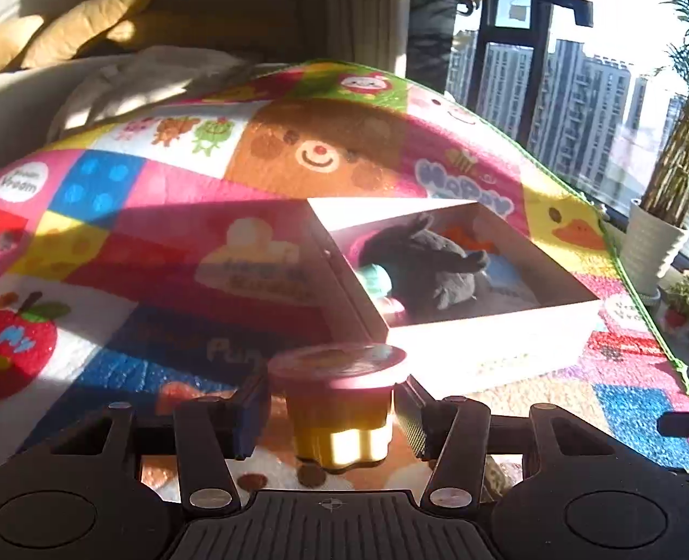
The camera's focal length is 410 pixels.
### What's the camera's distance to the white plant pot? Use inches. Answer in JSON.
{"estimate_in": 54.4}

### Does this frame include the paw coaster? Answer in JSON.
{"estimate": false}

